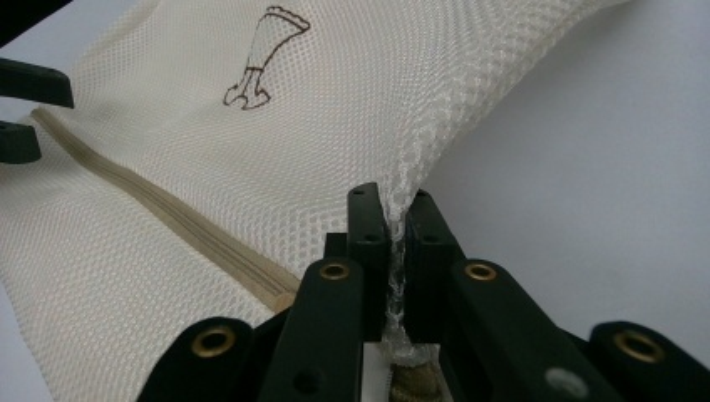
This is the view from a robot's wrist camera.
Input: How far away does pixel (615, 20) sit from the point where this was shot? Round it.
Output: approx. 21 centimeters
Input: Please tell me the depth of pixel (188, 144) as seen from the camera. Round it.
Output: approx. 25 centimeters
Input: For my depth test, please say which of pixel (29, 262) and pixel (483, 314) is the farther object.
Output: pixel (29, 262)
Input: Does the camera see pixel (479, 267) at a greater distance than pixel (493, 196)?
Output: no
